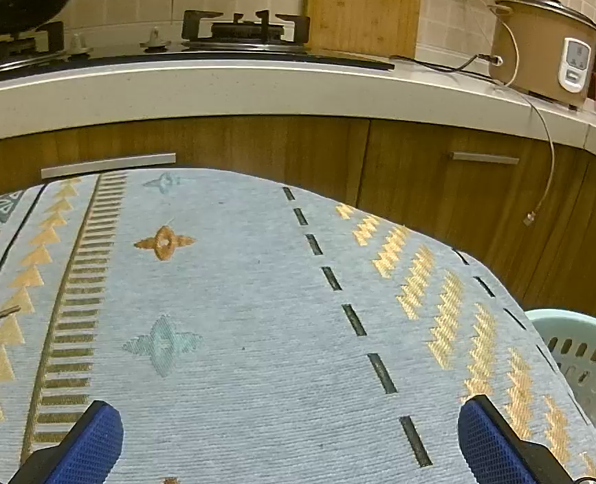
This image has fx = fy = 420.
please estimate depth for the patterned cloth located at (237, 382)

I'd estimate 0.189 m.

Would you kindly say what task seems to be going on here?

The gripper seems to be positioned over a patterned fabric surface in a kitchen, but the exact task isn't clear.

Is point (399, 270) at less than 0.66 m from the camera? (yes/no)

Yes

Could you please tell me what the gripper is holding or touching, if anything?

The gripper doesn't appear to be holding anything, as its two jaws are wide apart with nothing gripped between them.

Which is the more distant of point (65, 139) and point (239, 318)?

Point (65, 139) is further away.

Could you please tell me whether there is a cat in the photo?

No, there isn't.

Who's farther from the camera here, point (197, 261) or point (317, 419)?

Looks like point (197, 261).

